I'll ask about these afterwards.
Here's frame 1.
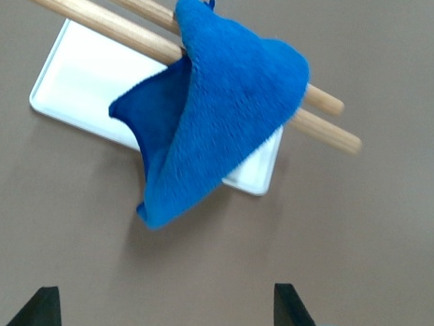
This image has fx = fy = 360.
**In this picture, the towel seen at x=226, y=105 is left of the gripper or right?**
right

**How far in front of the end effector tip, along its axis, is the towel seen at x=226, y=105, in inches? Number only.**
2

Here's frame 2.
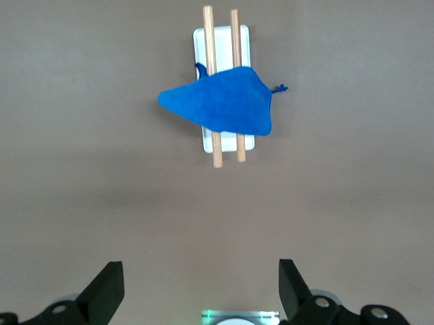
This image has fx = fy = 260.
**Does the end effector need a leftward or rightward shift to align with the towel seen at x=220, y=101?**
right

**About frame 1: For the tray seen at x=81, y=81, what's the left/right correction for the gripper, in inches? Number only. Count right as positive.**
-4

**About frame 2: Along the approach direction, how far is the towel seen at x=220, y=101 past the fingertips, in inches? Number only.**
9

